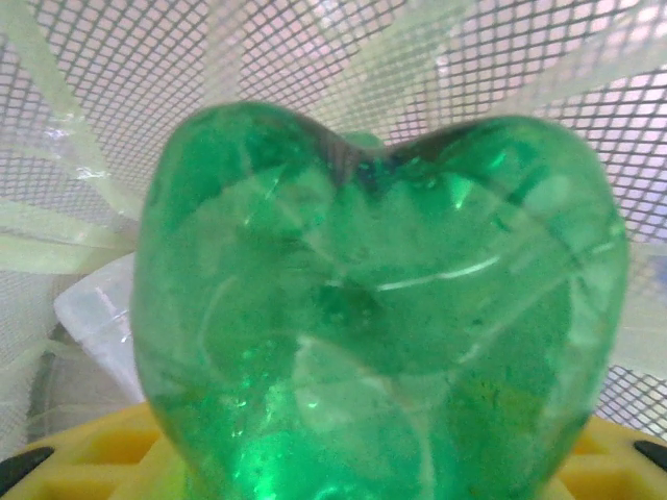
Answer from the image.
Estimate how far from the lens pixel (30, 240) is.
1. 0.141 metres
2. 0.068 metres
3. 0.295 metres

1

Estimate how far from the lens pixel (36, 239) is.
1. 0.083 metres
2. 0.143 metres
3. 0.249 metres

2

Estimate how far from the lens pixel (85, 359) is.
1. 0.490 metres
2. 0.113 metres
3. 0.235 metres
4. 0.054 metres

3

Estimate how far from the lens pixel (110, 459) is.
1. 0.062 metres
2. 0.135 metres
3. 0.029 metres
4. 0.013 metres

1

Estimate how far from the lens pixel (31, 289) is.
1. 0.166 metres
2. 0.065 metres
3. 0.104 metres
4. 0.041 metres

1

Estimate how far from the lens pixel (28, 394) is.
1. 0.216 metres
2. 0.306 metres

1

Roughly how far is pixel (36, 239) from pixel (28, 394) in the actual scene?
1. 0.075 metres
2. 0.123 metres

2

